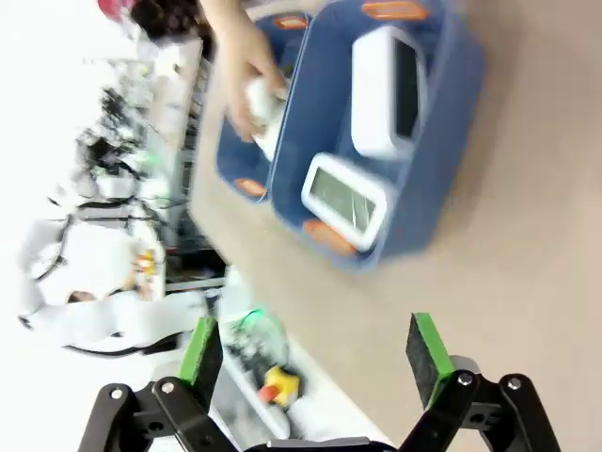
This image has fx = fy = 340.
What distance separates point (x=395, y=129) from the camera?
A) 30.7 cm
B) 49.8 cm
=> A) 30.7 cm
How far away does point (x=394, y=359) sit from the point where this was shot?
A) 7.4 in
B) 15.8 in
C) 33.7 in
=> B) 15.8 in
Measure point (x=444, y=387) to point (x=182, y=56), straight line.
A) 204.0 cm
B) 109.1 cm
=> A) 204.0 cm
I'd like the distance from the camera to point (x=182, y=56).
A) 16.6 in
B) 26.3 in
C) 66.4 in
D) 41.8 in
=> C) 66.4 in
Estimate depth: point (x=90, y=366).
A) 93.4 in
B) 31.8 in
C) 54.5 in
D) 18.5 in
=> A) 93.4 in
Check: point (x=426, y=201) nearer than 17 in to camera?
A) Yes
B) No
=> A) Yes
